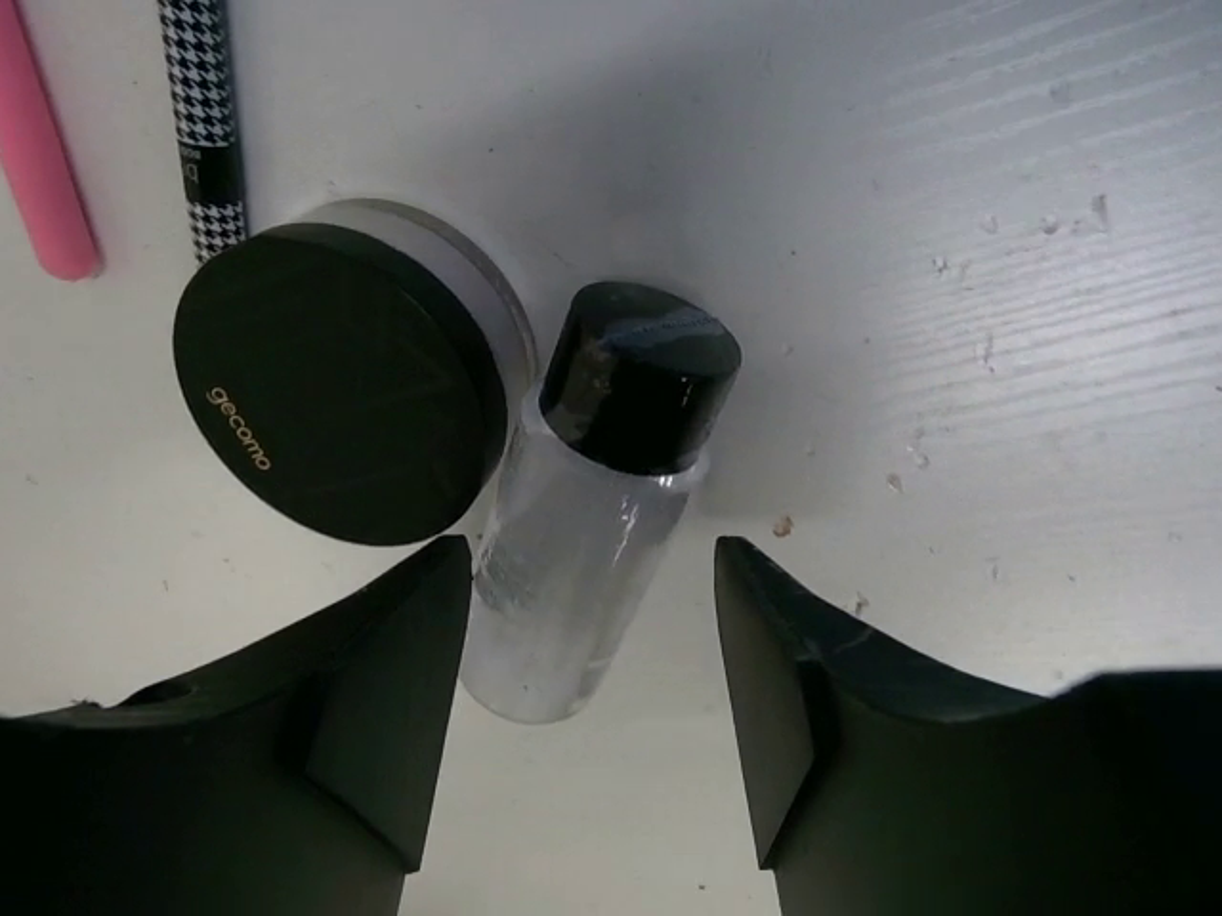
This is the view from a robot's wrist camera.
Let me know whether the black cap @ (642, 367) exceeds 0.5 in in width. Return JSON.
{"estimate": true}
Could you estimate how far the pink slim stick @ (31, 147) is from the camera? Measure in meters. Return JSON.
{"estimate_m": 0.143}
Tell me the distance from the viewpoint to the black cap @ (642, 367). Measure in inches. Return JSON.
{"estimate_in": 4.4}
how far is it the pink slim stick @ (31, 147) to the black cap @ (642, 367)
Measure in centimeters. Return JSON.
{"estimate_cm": 13.0}
